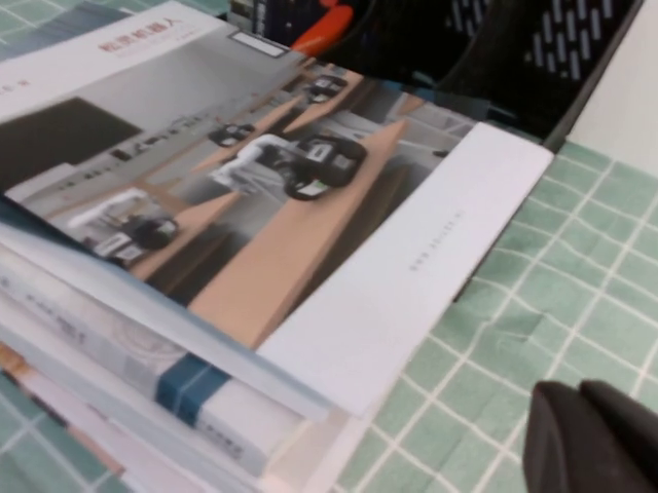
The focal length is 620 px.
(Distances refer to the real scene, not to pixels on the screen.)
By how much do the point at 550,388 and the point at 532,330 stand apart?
0.285 metres

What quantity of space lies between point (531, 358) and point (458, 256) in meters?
0.108

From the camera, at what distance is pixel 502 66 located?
1.689ft

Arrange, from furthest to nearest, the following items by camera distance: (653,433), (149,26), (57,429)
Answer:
(149,26), (57,429), (653,433)

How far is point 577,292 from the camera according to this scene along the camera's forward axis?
407 mm

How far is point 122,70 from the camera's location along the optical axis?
37.4 cm

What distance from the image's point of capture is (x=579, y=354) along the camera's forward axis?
1.217 feet

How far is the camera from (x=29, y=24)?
1.818ft

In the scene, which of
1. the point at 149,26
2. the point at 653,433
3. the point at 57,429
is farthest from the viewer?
the point at 149,26

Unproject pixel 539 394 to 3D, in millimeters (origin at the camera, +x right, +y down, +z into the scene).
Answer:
(38, 25, 110)

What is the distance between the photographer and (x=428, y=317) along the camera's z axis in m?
0.264

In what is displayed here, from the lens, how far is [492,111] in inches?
21.86

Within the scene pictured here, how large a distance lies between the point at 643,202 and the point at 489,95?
15.2 centimetres

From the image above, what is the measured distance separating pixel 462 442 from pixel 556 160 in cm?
28.3

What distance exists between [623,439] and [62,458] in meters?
0.265

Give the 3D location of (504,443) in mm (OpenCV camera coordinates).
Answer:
(95, 98, 323)

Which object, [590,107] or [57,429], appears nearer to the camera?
[57,429]

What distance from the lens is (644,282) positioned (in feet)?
1.386

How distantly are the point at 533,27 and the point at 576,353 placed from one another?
277 mm

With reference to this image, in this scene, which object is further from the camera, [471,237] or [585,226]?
[585,226]

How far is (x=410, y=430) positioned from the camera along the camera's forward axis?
12.63 inches

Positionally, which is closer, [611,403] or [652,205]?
[611,403]

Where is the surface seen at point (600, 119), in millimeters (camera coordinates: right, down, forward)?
(230, -110, 514)
